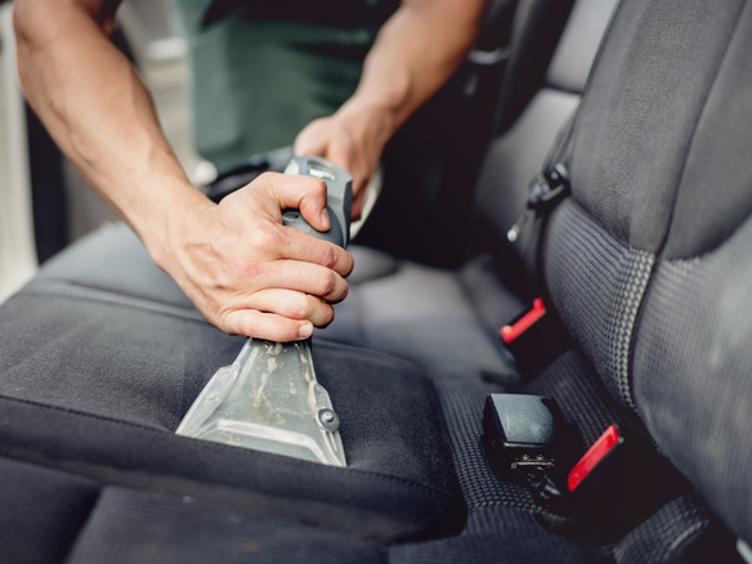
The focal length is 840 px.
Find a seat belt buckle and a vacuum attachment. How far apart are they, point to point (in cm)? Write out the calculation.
Seat belt buckle: at (527, 439), depth ~ 48.5 cm
Vacuum attachment: at (280, 368), depth ~ 50.1 cm
Gap across the image ~ 14.8 cm
Depth gap = 50.1 - 48.5 = 1.6 cm
Total distance = sqrt(gap across the image**2 + depth gap**2) = sqrt(14.8**2 + 1.6**2) = 14.9 cm
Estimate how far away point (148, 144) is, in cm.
62.4
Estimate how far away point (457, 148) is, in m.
0.895
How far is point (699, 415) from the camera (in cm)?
38.9
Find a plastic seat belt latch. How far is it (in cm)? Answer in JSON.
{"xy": [542, 197], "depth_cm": 62.8}
